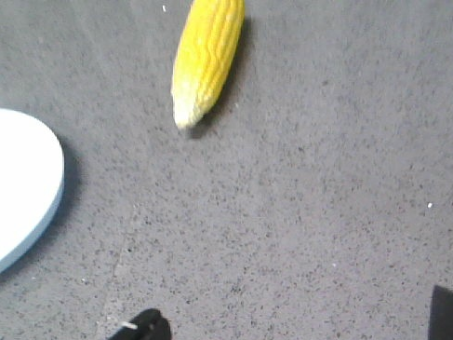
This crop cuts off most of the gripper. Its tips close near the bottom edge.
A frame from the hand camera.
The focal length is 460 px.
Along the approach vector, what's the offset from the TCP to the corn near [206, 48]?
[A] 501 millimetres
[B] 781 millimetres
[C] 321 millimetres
[C] 321 millimetres
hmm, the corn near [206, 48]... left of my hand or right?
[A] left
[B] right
[A] left
